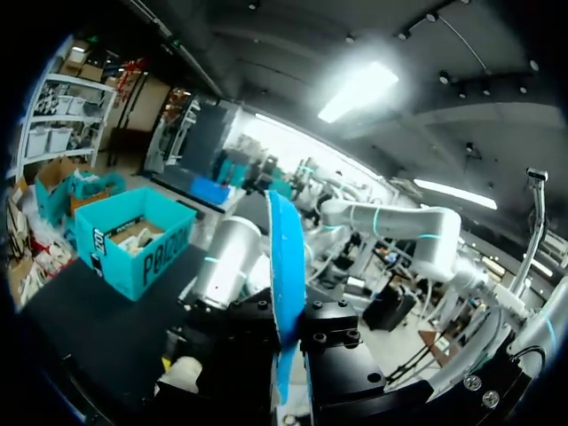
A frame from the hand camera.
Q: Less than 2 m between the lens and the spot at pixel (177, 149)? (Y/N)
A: N
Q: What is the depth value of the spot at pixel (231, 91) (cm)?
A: 365.7
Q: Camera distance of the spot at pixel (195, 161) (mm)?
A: 1572
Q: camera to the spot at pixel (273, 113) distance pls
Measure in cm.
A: 419.0
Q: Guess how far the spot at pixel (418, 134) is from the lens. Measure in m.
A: 2.575
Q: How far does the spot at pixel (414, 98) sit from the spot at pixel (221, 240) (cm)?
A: 285.7
